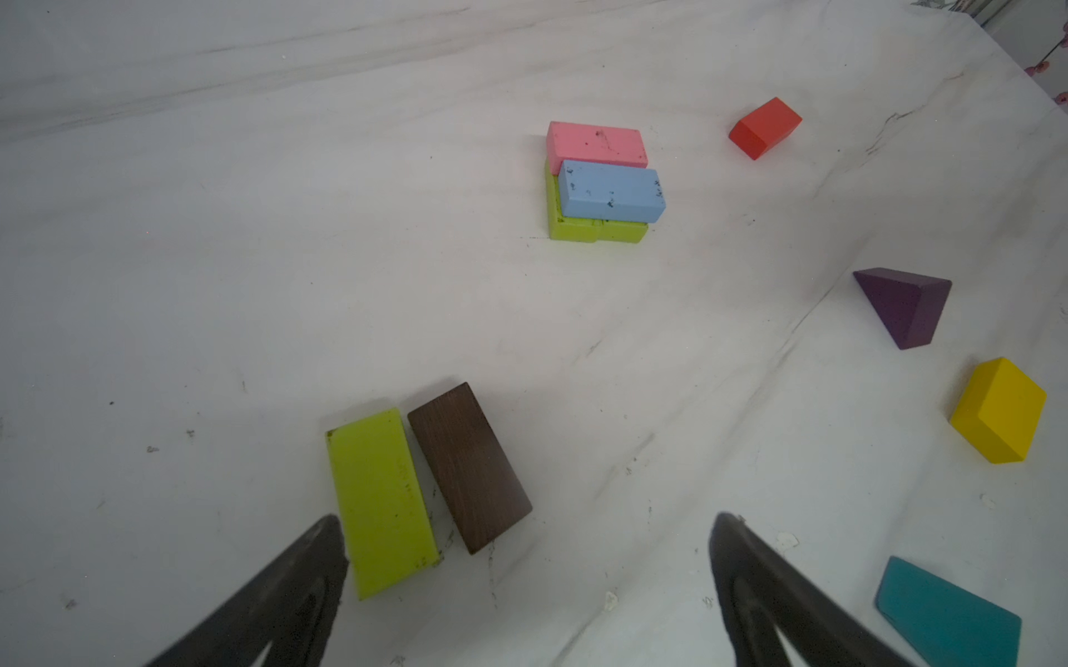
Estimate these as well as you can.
[request] narrower than 7.3 cm, the brown block @ x=468, y=463?
[reply] yes
[request] Find the distance between the loose lime green block @ x=377, y=496 and the brown block @ x=468, y=463. I need it in cm.
[reply] Measured point to point, the loose lime green block @ x=377, y=496 and the brown block @ x=468, y=463 are 4 cm apart.
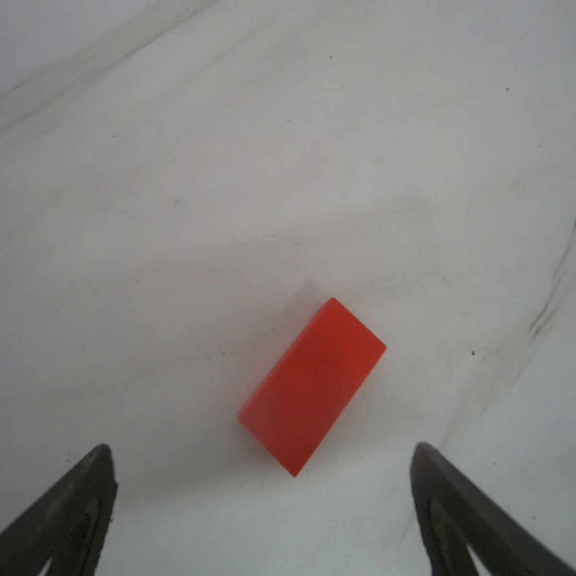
[request] narrower than 1.9 cm, the red wood block?
[reply] no
